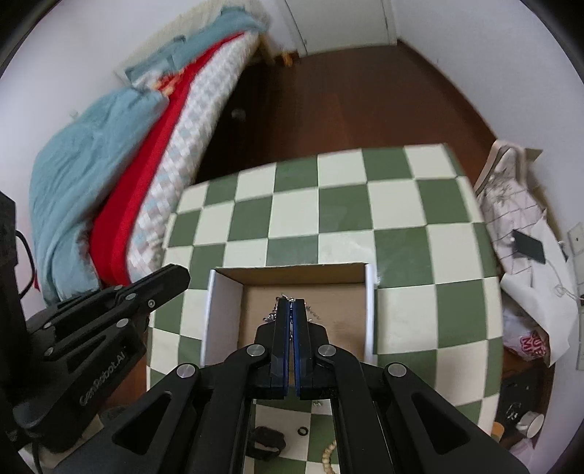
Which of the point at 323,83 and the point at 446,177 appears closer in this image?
the point at 446,177

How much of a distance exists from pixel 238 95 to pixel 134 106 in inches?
46.07

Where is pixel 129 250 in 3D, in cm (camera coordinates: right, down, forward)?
(-36.4, 0.6, 41.3)

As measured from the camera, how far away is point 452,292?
22.4cm

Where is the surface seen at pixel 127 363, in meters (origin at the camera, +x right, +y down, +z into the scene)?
(-0.072, 0.051, 0.071)

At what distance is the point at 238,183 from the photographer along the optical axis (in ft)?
1.329

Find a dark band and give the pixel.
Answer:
(268, 439)

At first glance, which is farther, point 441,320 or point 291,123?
point 291,123

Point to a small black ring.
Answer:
(302,431)

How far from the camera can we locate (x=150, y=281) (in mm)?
120

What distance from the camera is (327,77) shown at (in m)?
1.231

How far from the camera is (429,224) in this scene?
0.265 metres

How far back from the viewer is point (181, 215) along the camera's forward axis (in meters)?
0.431

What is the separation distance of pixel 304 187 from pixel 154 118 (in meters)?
0.686

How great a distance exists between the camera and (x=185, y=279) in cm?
14.7

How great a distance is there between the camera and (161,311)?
1.172ft

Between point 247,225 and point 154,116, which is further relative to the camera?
point 154,116

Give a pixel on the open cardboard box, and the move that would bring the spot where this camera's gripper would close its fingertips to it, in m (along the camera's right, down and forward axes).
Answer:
(226, 310), offset (-0.083, 0.044, 0.145)

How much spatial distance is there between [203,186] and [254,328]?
1.033 ft

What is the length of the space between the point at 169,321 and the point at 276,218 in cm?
26.1
